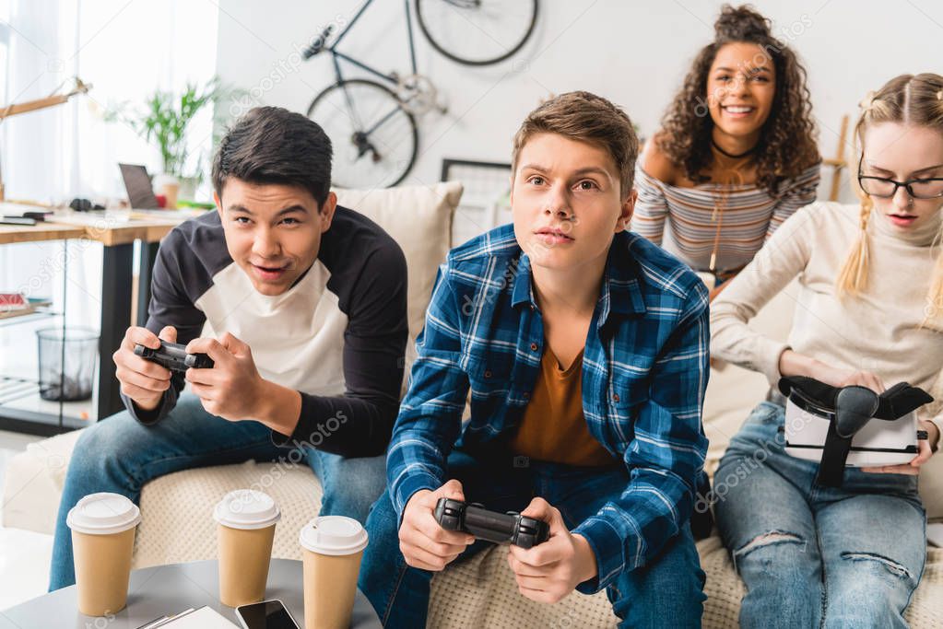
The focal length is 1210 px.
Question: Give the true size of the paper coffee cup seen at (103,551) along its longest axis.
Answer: 0.15 m

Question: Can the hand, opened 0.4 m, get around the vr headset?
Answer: yes

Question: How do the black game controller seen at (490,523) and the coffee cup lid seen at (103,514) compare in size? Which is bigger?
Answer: the black game controller

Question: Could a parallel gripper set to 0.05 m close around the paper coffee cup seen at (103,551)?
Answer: no

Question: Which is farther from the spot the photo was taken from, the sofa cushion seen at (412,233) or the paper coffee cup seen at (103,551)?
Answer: the sofa cushion

